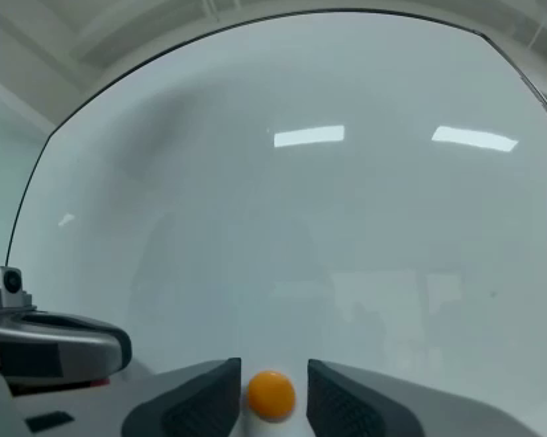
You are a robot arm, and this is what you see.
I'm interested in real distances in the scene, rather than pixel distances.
The vector from pixel x=129, y=211 to pixel x=435, y=122 has a length of 0.343 m.
Between pixel x=391, y=236 and pixel x=237, y=204, the greater distance from the camera belongs to pixel x=237, y=204.
Weighing pixel x=163, y=146 against pixel x=450, y=184 for camera distance, the nearer is pixel x=450, y=184.
The actual distance between pixel x=450, y=184 and pixel x=285, y=82 is close to 0.203 m.
Of pixel x=435, y=122 and pixel x=285, y=82, the one sitting further away is pixel x=285, y=82.
The estimated depth of pixel x=129, y=211 from the camera is 0.198 m.
A string stretched from pixel x=237, y=204 to pixel x=163, y=146 would measure 0.137 m.
